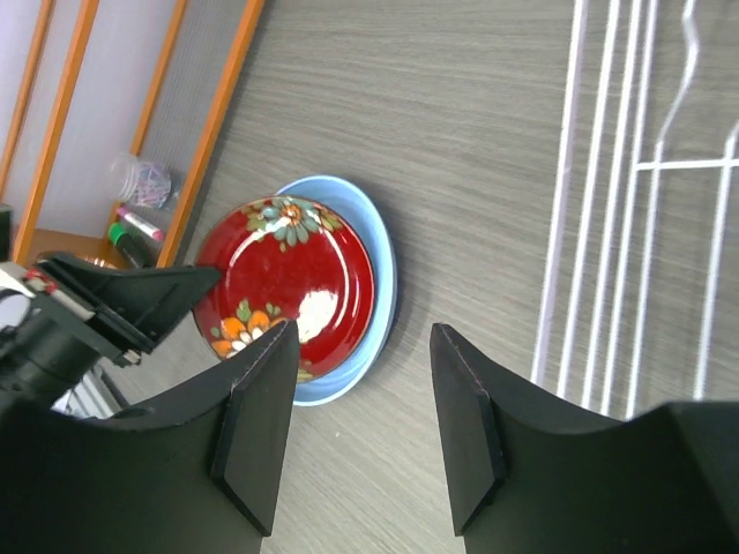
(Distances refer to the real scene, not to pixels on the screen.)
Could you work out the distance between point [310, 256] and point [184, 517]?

About 32 centimetres

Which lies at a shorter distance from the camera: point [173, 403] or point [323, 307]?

Point [173, 403]

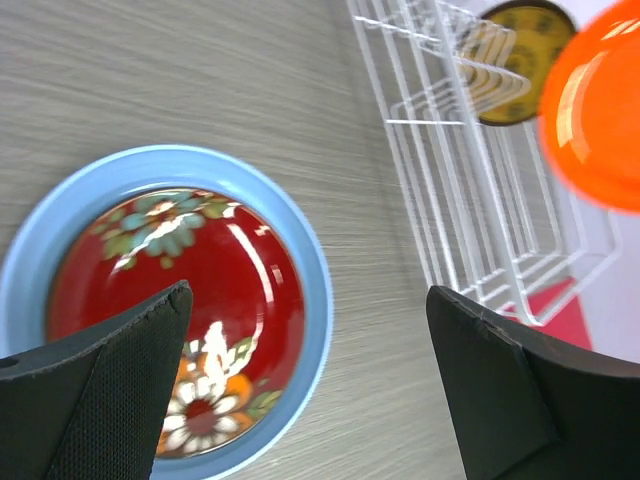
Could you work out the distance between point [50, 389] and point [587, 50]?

About 34 centimetres

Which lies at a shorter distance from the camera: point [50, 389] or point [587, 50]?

Point [50, 389]

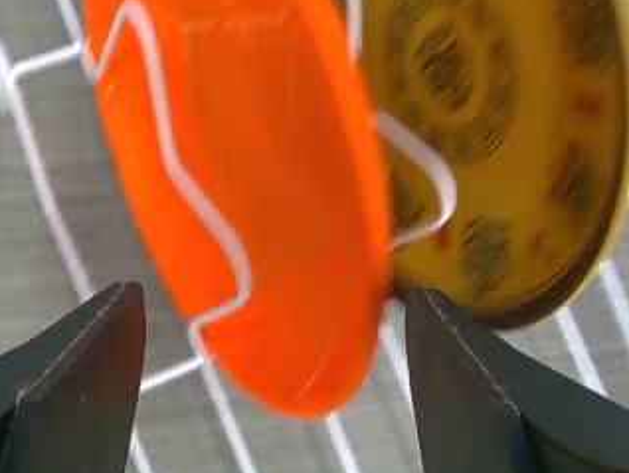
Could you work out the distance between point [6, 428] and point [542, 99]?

About 15 centimetres

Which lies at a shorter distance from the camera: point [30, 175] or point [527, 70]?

Point [527, 70]

